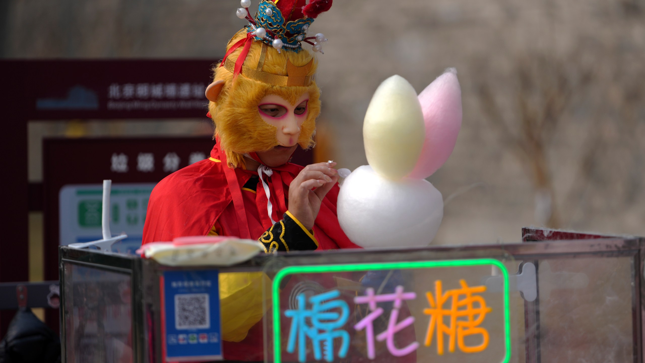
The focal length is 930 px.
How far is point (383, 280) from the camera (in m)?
1.630
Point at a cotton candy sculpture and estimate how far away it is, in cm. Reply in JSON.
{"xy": [402, 164], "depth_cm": 173.4}
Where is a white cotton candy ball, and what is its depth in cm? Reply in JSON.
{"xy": [389, 210], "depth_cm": 174.1}
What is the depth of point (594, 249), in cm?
168.8
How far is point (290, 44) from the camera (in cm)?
212.5
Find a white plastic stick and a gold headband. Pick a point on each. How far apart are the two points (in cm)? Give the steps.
White plastic stick: at (106, 209), depth ≈ 197.1 cm
Gold headband: at (275, 79), depth ≈ 208.8 cm
Offset in the image plane ≈ 45.7 cm
Depth offset = 208.8 − 197.1 = 11.7 cm
Straight-line distance = √(offset in the image plane² + depth offset²) = √(45.7² + 11.7²) = 47.2 cm
